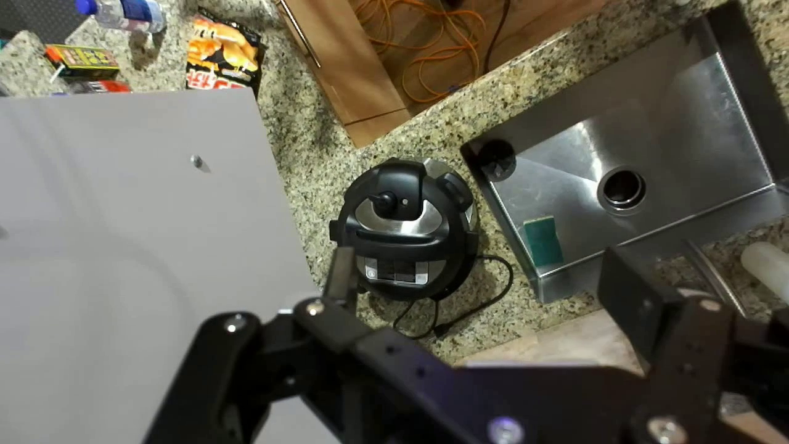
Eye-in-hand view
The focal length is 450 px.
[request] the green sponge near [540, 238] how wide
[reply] approximately 7.5cm
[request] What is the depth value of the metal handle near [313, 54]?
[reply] approximately 102.7cm
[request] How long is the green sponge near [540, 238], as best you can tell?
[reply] approximately 11.7cm
